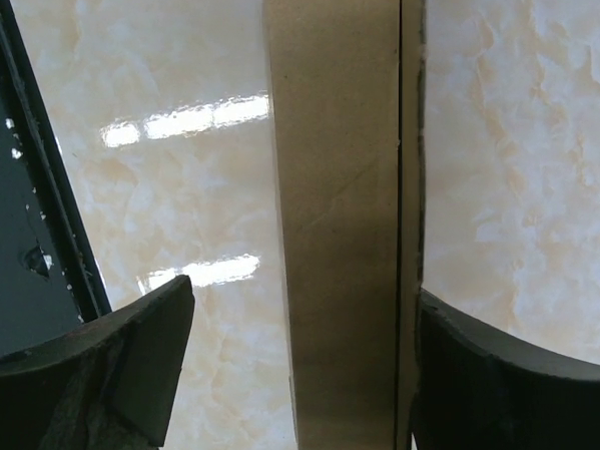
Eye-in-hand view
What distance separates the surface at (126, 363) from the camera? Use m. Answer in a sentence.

I'd say 0.089 m.

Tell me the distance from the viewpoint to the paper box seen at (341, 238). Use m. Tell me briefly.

0.098 m.

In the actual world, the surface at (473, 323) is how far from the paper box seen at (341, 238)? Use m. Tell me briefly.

Best guess: 0.040 m.

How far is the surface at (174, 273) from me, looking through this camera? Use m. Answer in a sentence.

Its depth is about 0.249 m.

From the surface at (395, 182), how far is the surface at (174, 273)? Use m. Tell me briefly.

Roughly 0.190 m in a straight line.

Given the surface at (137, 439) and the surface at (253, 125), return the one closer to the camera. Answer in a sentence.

The surface at (137, 439) is the nearer one.

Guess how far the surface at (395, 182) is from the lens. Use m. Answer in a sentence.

The surface at (395, 182) sits about 0.094 m away.

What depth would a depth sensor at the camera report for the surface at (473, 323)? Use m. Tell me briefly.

Depth: 0.099 m.

